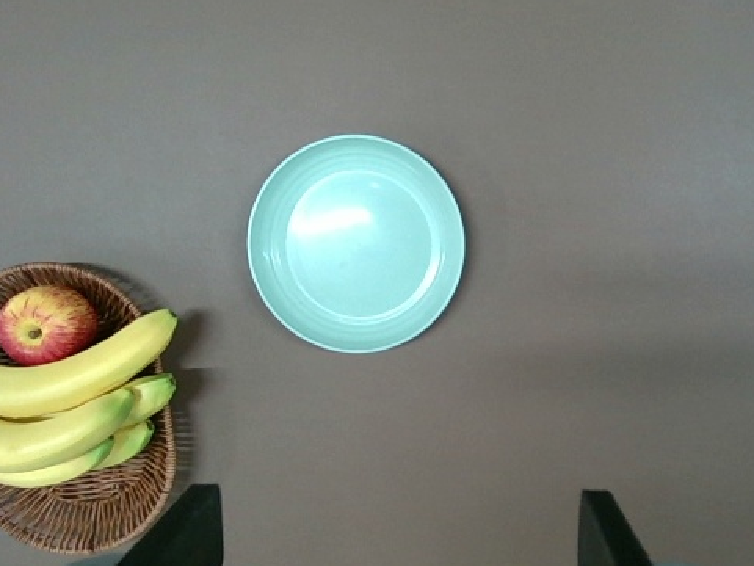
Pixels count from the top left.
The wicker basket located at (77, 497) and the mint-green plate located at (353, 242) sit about 37.3 cm from each other.
